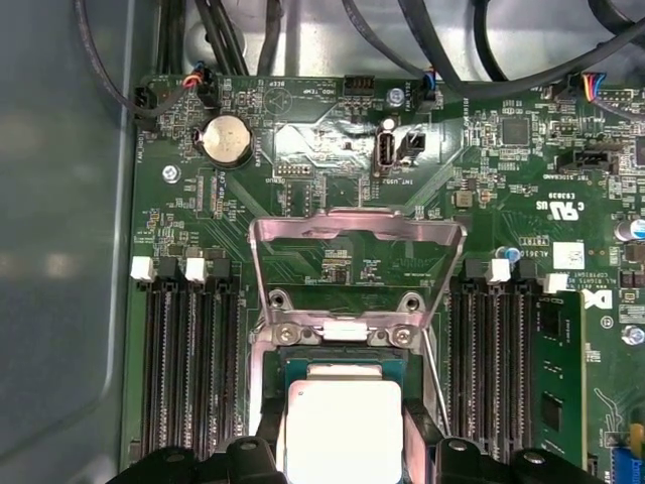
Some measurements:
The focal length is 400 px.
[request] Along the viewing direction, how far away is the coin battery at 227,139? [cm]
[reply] roughly 16.3 centimetres
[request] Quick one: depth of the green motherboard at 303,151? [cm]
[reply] roughly 17.0 centimetres
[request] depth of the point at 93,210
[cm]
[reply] roughly 14.5 centimetres
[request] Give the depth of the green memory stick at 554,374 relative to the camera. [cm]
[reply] roughly 14.6 centimetres
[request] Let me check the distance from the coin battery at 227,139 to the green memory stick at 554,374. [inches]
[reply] roughly 6.1 inches
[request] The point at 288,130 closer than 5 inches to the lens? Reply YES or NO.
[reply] NO
